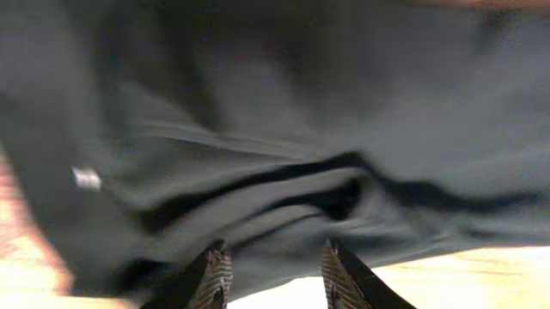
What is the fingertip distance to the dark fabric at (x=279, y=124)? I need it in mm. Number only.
86
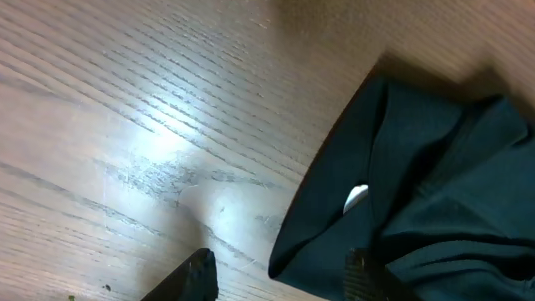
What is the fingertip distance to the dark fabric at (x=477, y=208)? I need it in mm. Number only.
201
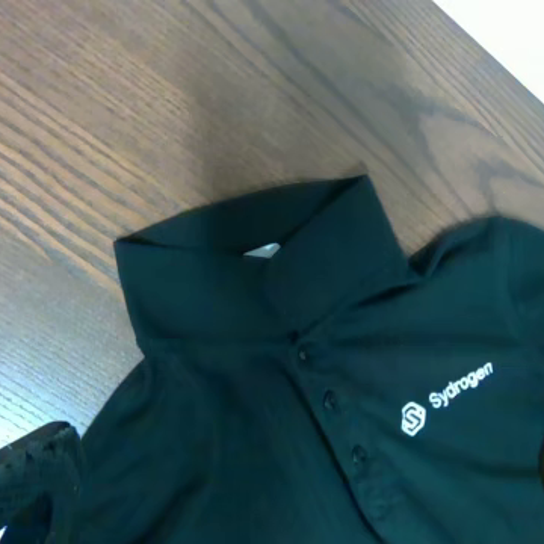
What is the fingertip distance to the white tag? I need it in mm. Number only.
261
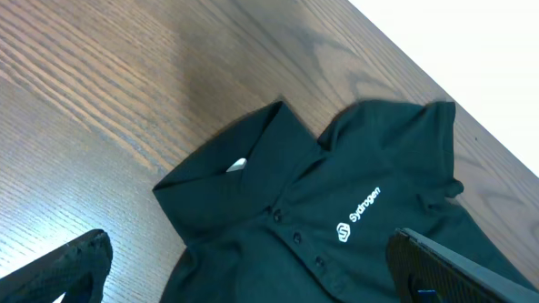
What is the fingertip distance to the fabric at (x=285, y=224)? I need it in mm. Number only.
275
